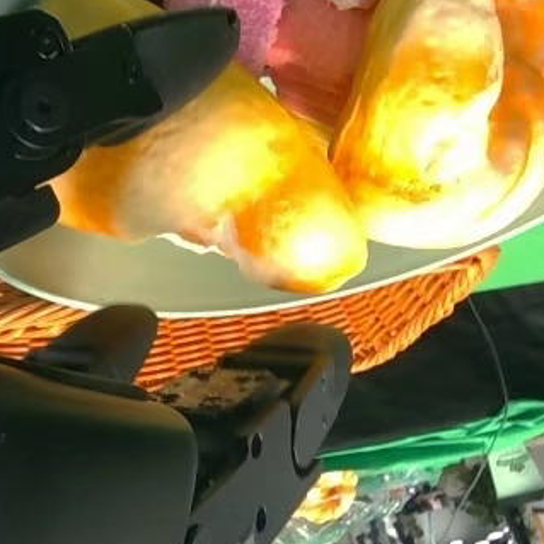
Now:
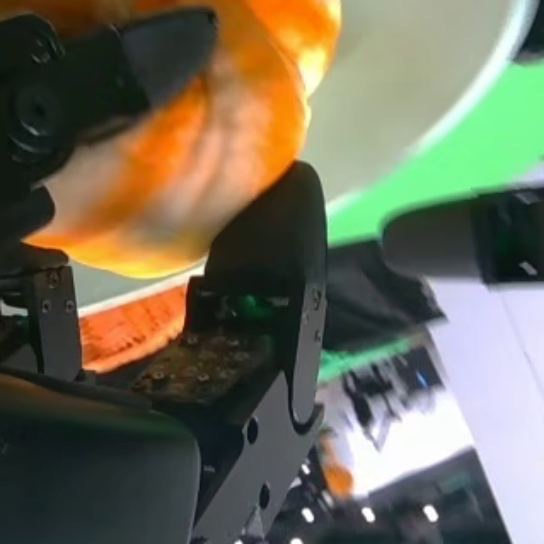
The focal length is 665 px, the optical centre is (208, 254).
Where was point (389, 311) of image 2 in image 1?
out of view
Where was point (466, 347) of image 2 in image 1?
out of view
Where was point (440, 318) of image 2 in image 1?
out of view
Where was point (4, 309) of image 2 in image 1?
hidden
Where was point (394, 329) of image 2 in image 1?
out of view
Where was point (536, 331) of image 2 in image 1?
out of view
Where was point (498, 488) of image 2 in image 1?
out of view
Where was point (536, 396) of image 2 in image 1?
out of view
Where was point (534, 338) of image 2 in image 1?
out of view
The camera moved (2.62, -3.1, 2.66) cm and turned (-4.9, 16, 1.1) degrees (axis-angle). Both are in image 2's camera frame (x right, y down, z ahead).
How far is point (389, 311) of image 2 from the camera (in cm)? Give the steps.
In image 1: out of view, so can't triangulate
Depth by eye ≈ 111.2 cm
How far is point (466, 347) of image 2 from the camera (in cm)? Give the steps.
In image 1: out of view, so can't triangulate
Depth by eye ≈ 260.3 cm
